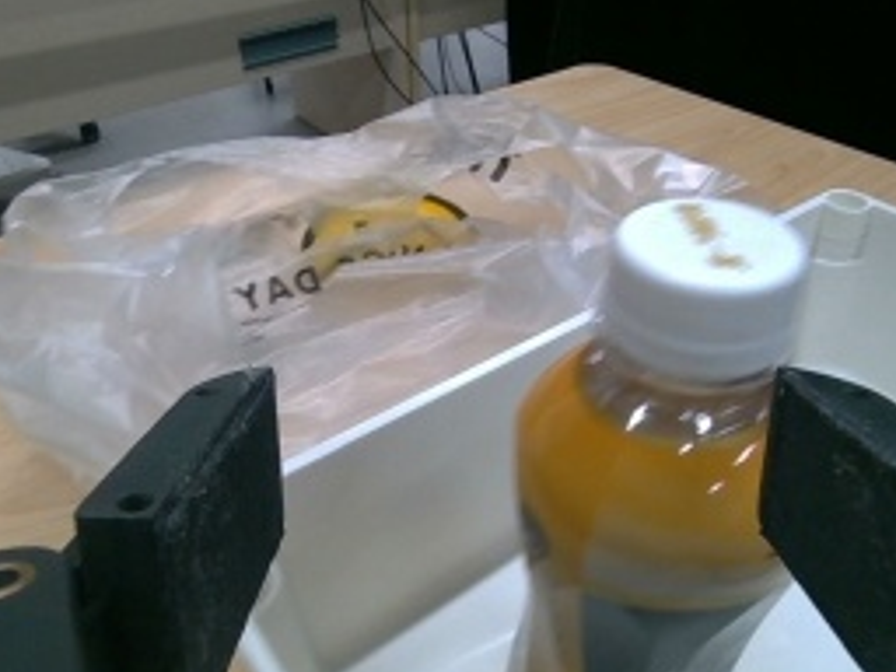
If this picture were projected onto a translucent screen, which side would the bottle near (659, 575) be on for someone watching from behind it: left or right?
left
If the right half of the photo were blacked out, could you still see the bottle near (659, 575)?
no
